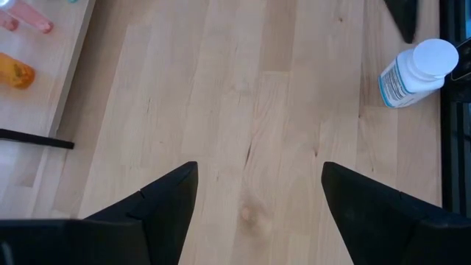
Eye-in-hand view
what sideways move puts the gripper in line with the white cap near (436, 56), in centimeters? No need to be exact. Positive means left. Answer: -18
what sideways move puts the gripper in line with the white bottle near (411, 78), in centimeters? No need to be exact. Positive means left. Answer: -17
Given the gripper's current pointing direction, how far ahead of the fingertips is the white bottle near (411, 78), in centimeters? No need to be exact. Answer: 16
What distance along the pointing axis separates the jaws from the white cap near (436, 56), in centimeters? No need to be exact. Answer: 14
